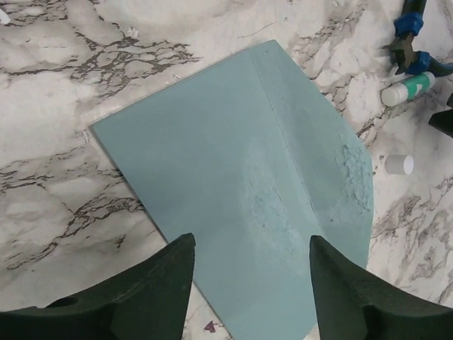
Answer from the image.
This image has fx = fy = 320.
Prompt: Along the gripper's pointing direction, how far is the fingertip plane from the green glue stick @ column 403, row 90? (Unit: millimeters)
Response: About 196 mm along the axis.

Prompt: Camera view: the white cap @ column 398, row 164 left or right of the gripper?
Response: Right, judging by the image.

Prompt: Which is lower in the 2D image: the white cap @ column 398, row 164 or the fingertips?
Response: In the 2D image, the fingertips appear lower than the white cap @ column 398, row 164.

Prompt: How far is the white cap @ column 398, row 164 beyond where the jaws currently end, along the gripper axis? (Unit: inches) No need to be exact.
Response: Approx. 6 in.

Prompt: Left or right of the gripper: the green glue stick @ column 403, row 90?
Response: That's right.

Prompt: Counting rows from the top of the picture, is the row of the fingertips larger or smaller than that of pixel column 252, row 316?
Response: The row number is smaller for the fingertips.

